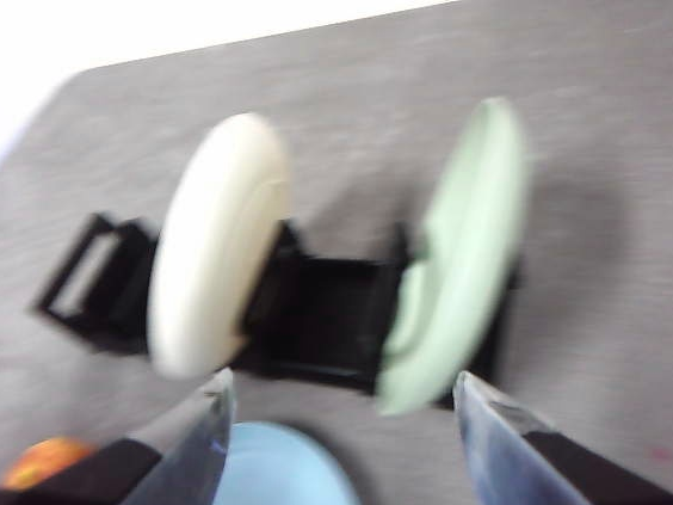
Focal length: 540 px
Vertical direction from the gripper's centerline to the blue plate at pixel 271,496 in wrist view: down
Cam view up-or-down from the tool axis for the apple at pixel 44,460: down
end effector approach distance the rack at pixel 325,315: 30 cm
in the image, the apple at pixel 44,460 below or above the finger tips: below
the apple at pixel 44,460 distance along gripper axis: 20 cm
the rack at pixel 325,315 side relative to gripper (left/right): left
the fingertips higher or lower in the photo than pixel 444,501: higher
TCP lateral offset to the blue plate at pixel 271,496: left: 5 cm
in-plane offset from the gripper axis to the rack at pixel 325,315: left: 2 cm, down: 12 cm
